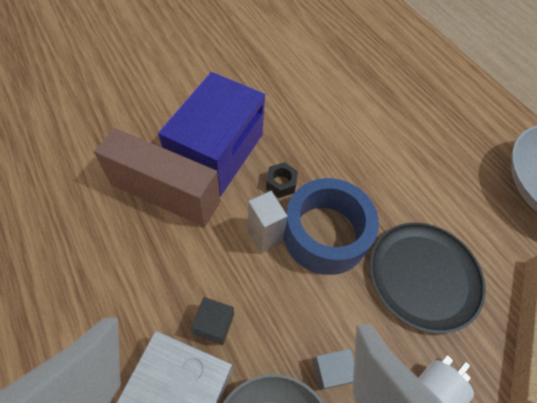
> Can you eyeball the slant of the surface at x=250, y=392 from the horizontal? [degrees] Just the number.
53
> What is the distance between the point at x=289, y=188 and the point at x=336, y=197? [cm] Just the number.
6
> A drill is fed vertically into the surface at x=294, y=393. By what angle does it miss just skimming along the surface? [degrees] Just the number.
39
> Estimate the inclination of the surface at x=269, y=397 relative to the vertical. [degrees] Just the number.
50
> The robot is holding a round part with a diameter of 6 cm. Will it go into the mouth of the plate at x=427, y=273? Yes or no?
yes
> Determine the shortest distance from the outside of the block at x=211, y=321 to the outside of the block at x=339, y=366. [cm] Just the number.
9
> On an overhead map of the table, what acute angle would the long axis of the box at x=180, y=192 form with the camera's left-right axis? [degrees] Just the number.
25
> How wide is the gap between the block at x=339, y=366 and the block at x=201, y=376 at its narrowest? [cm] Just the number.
8
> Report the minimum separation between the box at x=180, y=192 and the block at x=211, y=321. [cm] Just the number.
10
